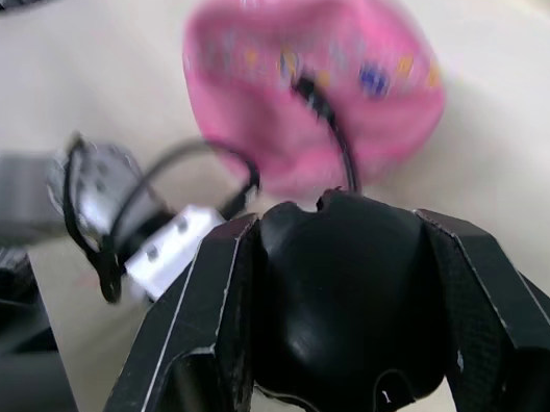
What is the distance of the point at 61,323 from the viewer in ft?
1.034

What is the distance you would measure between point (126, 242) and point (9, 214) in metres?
0.079

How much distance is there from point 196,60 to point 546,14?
38.6cm

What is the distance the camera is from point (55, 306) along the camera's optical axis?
324 mm

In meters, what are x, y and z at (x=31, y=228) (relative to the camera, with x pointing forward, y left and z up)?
(0.261, 0.151, -0.014)

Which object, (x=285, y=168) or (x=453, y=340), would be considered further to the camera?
(x=285, y=168)

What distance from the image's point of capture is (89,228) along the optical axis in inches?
9.93

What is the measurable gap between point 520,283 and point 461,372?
0.062 feet

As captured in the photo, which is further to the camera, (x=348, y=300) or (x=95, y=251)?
(x=95, y=251)

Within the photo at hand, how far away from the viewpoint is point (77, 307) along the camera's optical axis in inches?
12.60

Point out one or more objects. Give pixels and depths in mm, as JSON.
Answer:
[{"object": "black T-handle", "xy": [343, 302], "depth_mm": 73}]

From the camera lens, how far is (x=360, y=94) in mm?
281

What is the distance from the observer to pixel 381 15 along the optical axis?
25.3cm

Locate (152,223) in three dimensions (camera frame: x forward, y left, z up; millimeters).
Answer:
(245, 72, -10)

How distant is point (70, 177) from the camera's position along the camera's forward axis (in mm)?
256

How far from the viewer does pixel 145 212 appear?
0.249 m

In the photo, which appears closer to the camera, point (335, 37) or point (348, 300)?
point (348, 300)

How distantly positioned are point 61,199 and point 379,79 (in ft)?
0.715
